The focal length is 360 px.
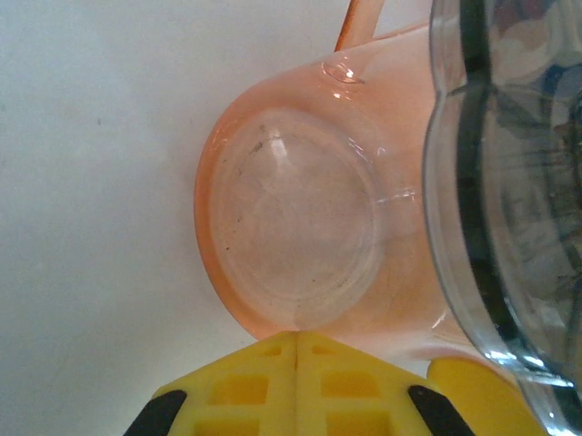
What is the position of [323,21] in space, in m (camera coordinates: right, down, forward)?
(0.014, -0.088, 0.160)

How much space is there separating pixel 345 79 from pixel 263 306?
0.109 m

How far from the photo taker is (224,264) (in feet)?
0.398

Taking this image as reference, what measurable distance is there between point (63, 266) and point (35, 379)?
2.8 centimetres

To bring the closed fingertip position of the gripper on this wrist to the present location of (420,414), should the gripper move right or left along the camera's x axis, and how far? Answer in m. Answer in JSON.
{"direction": "right", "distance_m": 0.019}

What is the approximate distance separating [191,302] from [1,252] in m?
0.051

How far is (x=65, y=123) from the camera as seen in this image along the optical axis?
0.097m

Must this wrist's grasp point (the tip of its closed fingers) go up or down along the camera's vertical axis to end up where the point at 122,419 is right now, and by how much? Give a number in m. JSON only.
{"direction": "down", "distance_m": 0.022}

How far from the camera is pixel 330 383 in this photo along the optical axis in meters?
0.070

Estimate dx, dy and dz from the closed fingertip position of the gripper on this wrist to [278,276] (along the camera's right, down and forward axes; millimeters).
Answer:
(-6, -13, 39)

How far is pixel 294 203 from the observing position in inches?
5.55

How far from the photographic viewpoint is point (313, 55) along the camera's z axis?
0.506 ft

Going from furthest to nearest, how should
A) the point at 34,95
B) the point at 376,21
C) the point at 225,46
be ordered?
the point at 376,21 → the point at 225,46 → the point at 34,95

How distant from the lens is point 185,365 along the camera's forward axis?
111 mm

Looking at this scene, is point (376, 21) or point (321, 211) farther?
point (376, 21)

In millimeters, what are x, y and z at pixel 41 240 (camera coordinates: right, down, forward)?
(-65, 6, 92)

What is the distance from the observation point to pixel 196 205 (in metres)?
0.118

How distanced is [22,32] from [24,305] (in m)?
0.071

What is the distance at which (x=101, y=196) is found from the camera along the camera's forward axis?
0.101m

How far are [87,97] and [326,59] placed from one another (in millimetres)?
101

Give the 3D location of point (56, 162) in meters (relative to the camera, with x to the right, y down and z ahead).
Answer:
(-0.063, -0.015, 0.095)

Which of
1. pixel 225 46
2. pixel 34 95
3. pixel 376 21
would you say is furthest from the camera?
pixel 376 21

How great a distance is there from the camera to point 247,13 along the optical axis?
5.35 inches

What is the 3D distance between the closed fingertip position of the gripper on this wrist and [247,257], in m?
0.042

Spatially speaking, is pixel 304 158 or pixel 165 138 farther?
pixel 304 158

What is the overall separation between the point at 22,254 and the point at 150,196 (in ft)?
0.116

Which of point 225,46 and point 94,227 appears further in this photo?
point 225,46
